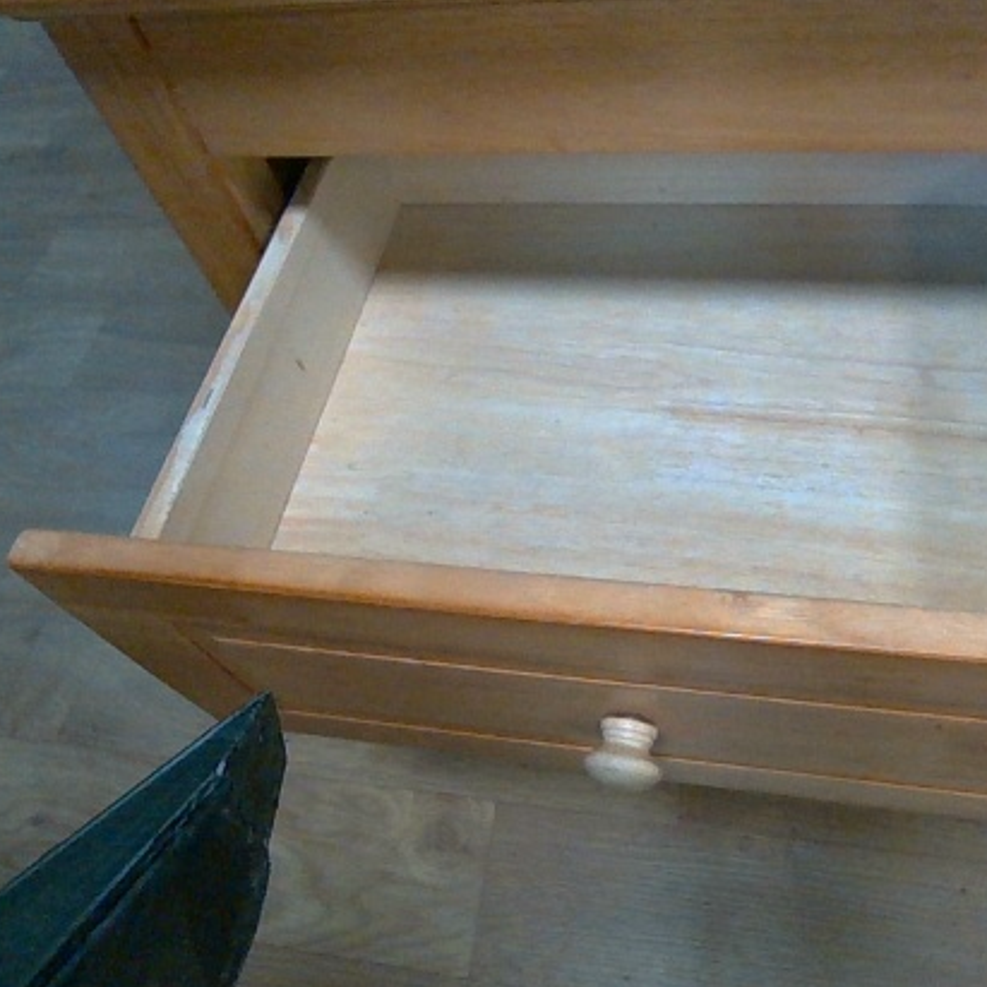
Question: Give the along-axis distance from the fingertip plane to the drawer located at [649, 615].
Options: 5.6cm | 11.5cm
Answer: 11.5cm

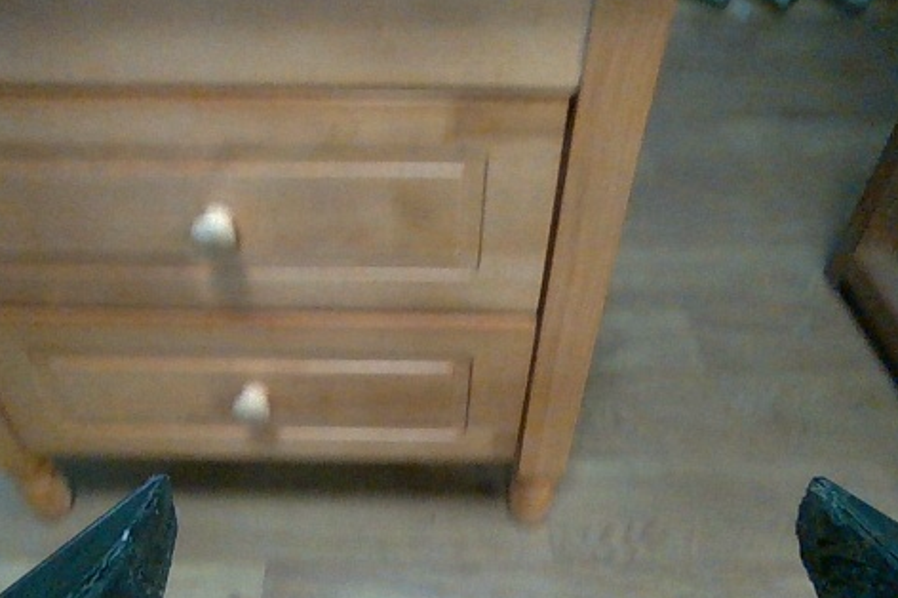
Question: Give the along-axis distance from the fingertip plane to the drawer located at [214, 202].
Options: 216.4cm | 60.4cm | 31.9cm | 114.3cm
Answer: 31.9cm

